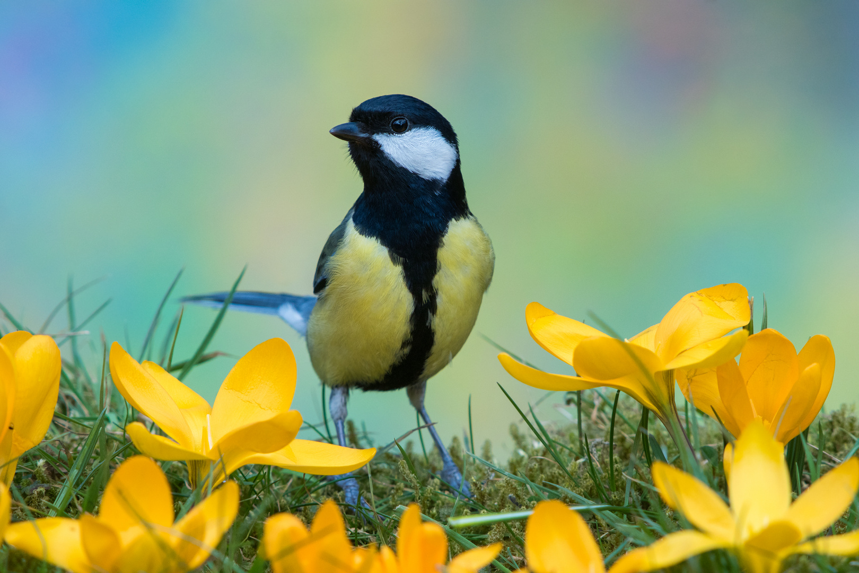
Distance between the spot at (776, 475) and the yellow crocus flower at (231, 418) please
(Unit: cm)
The spot at (776, 475) and the yellow crocus flower at (231, 418) are 13.3 centimeters apart.
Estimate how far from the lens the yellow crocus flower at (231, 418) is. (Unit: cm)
The range from the camera to the yellow crocus flower at (231, 418) is 27.5 centimeters.
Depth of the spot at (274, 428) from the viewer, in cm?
In camera coordinates, the spot at (274, 428) has a depth of 24.9 centimeters.
